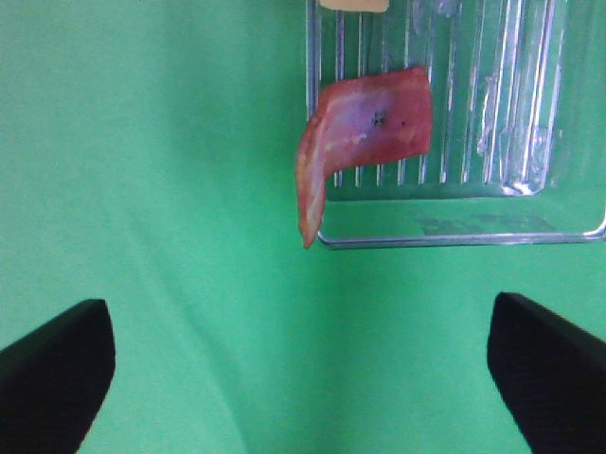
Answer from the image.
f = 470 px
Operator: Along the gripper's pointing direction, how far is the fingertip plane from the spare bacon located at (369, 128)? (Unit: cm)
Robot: 12.8
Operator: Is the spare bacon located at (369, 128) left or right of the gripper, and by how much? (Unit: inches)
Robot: 1.4 right
